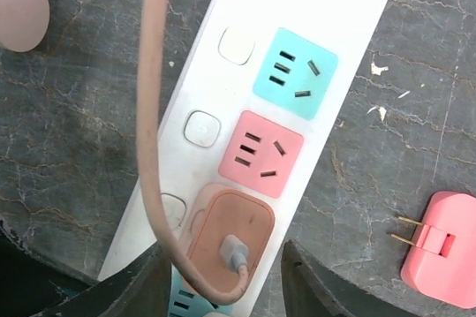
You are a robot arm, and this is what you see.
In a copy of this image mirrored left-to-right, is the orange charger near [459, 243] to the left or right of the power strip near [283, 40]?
Left
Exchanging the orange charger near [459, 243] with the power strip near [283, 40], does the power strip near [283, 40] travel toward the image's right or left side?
Right
